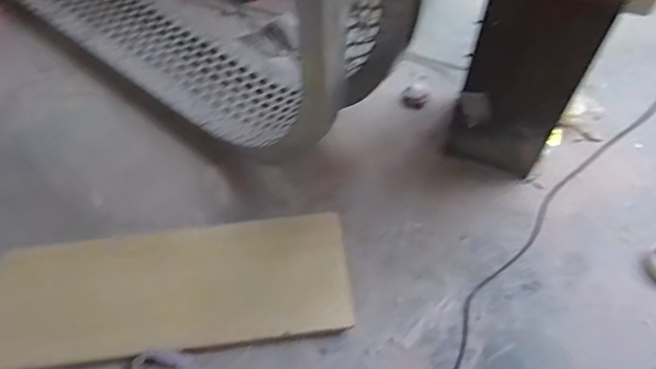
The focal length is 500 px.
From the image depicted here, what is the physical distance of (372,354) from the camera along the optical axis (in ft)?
2.860

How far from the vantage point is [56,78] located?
1.154m

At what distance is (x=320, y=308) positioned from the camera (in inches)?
35.10

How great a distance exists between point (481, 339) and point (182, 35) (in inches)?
39.63

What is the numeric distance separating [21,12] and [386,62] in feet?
3.479

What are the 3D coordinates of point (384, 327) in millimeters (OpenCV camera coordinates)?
(104, 262, 894)

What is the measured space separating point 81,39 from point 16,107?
279 millimetres

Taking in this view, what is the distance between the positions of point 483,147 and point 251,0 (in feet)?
2.408

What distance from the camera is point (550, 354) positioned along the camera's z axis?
2.924 feet

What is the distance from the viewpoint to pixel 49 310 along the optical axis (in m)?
0.974

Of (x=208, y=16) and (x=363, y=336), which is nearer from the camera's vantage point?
(x=363, y=336)

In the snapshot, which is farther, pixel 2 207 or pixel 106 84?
pixel 106 84

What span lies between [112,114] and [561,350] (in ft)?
3.575

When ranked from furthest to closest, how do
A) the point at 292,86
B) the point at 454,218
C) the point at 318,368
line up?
the point at 292,86, the point at 454,218, the point at 318,368

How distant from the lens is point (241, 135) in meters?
1.036

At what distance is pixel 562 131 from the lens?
115.7 centimetres

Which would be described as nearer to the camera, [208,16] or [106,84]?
[106,84]

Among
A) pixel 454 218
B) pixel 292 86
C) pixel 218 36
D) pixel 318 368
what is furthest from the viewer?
pixel 218 36

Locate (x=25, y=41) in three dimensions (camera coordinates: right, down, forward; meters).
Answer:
(-0.702, -0.330, 1.176)

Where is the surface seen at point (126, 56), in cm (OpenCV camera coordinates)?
(-50.5, -32.0, 126.4)

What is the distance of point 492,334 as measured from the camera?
2.960 feet

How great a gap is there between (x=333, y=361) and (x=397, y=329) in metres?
0.129

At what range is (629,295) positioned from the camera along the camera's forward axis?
3.043ft
